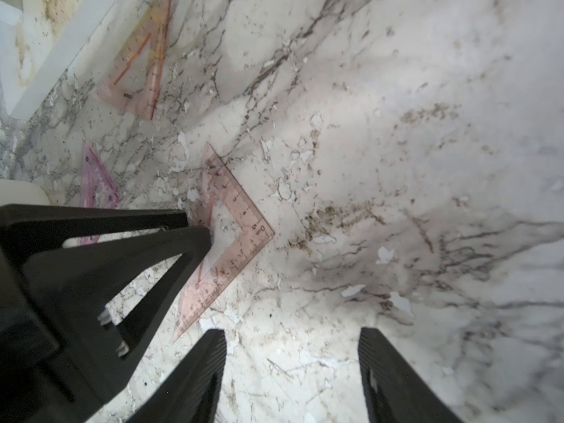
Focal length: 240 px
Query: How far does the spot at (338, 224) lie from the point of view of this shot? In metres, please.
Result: 0.11
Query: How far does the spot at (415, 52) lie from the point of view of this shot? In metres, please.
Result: 0.09
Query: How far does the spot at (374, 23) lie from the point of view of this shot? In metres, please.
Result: 0.10
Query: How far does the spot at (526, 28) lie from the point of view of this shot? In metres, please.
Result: 0.08
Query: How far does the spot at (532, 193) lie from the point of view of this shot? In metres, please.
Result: 0.08
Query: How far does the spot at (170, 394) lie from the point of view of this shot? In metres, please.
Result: 0.06
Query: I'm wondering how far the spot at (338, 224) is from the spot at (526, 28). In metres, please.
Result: 0.09
